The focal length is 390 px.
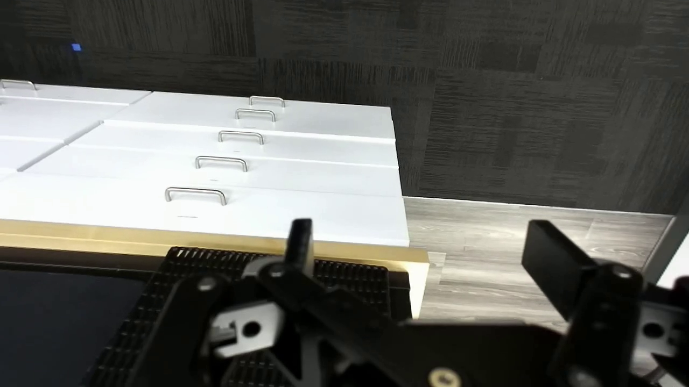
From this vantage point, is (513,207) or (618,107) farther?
(513,207)

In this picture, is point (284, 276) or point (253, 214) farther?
point (253, 214)

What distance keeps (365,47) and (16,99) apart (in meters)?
1.093

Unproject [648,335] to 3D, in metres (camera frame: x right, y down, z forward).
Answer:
(0.088, 0.041, 0.115)

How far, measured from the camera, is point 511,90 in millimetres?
1394

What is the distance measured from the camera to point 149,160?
879 mm

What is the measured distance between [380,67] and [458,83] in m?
0.281

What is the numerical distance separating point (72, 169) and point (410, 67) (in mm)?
1038

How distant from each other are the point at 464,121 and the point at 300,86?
2.009ft

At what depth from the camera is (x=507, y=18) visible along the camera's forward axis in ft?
4.191

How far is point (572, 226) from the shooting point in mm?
1674

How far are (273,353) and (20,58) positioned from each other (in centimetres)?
181.1

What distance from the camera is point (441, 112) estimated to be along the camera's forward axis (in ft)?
4.740

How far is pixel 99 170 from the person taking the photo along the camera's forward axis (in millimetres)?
831

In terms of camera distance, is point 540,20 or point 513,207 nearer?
point 540,20

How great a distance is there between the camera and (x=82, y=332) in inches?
20.23

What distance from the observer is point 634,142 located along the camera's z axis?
57.91 inches

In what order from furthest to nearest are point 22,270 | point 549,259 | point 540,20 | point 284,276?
point 540,20 > point 22,270 > point 549,259 > point 284,276

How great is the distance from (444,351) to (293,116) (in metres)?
1.159

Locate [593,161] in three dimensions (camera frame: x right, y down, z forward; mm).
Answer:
(947, -129, 1516)

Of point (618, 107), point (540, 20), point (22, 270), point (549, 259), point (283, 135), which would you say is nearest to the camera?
point (549, 259)

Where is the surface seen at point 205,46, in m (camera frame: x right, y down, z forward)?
(-0.487, -0.512, 1.360)

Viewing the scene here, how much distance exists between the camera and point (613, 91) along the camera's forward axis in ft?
4.532
